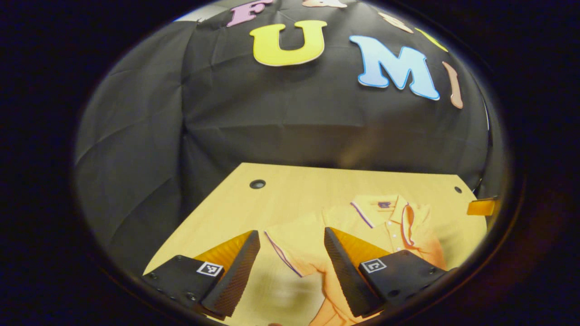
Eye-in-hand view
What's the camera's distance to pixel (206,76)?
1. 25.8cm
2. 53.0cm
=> 2
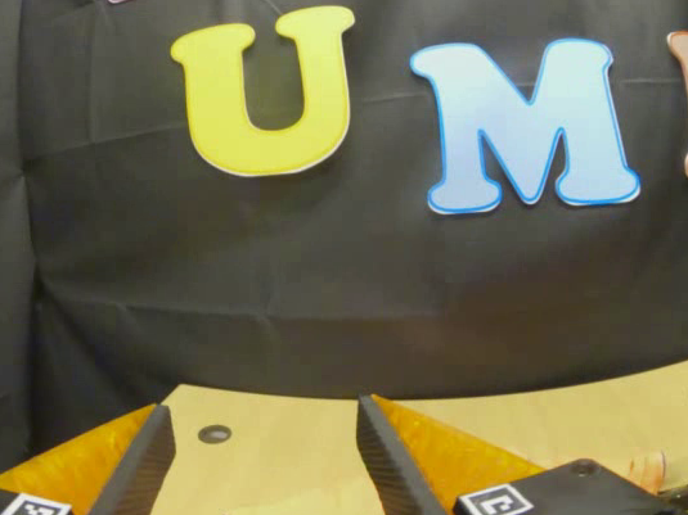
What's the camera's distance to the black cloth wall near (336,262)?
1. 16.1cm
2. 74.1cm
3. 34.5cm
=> 2
